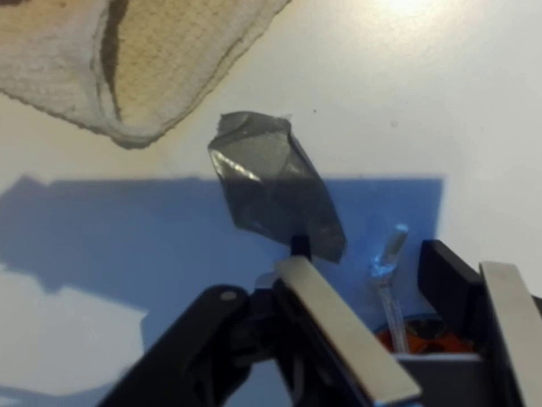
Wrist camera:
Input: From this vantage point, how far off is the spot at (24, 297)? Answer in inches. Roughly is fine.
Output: 7 inches
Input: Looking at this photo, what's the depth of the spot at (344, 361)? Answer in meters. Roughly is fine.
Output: 0.08 meters
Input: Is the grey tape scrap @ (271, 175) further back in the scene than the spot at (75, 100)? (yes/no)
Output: yes
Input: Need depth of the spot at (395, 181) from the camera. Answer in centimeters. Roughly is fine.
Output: 16 centimeters
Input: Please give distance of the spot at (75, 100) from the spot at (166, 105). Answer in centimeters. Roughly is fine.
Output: 3 centimeters
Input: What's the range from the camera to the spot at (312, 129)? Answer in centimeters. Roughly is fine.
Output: 15 centimeters
